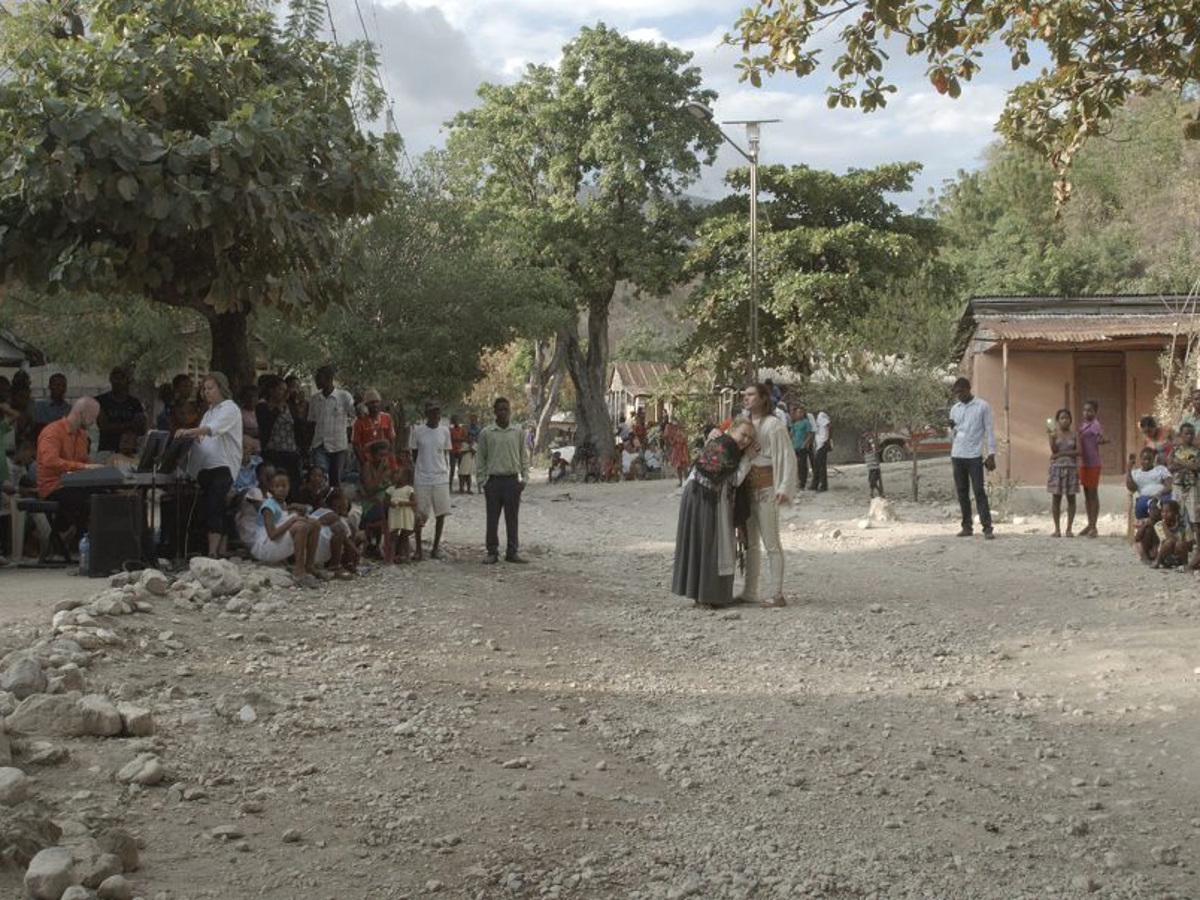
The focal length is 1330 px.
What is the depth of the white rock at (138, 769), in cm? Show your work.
Edges: (116, 773), (165, 773)
Actual size ~ 18.8 cm
Apparent size = 165 - 116 = 49 px
Distance = focal length * actual size / apparent size = 1330 * 18.8 / 49 = 510.3 cm
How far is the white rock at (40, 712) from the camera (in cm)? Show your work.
Edges: (5, 718), (83, 715)
Actual size ~ 32.2 cm
Apparent size = sqrt((83 - 5)**2 + (718 - 715)**2) = 78 px
Distance = focal length * actual size / apparent size = 1330 * 32.2 / 78 = 549.1 cm
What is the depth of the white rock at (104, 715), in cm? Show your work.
Edges: (81, 715), (122, 715)
Actual size ~ 16.9 cm
Apparent size = 122 - 81 = 41 px
Distance = focal length * actual size / apparent size = 1330 * 16.9 / 41 = 548.2 cm
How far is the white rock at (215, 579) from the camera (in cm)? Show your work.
Edges: (187, 574), (242, 574)
Actual size ~ 38.5 cm
Apparent size = 242 - 187 = 55 px
Distance = focal length * actual size / apparent size = 1330 * 38.5 / 55 = 931.0 cm
